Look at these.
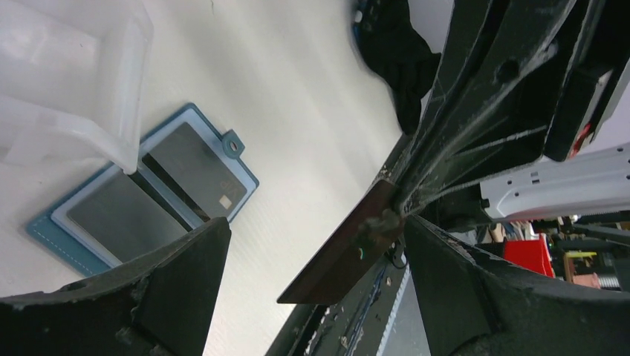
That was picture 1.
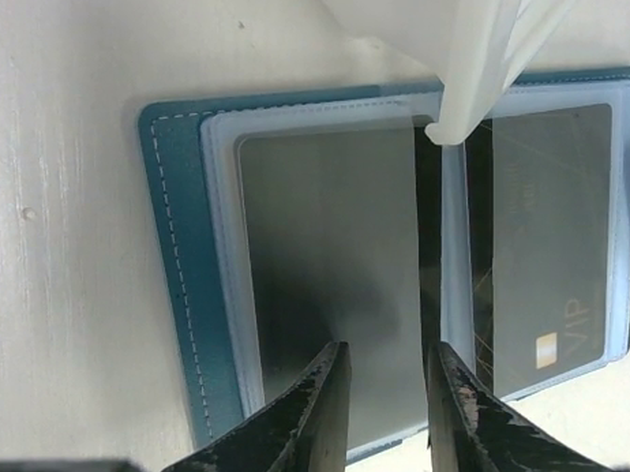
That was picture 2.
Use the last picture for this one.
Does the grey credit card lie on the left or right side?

right

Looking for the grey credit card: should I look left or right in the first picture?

left

